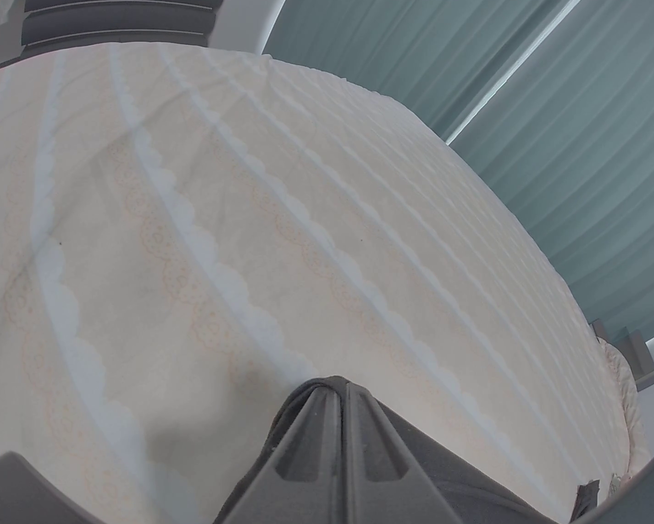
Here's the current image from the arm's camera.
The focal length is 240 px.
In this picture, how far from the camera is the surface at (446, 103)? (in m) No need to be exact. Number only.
1.01

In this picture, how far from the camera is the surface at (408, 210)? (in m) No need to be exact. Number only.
0.27

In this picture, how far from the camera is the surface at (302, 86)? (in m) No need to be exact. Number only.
0.38

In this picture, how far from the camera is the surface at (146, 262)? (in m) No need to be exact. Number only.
0.10

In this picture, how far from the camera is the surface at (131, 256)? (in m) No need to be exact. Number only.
0.10

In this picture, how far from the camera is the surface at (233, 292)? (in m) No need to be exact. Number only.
0.12

